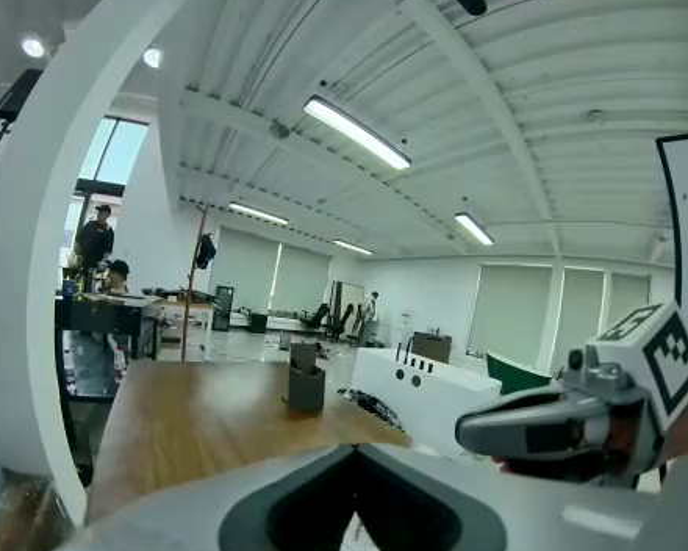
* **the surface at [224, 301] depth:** 16.1 feet.
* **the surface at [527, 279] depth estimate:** 12.8 feet.
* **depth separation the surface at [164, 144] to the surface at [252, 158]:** 2.3 feet.
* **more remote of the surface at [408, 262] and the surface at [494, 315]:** The surface at [408, 262].
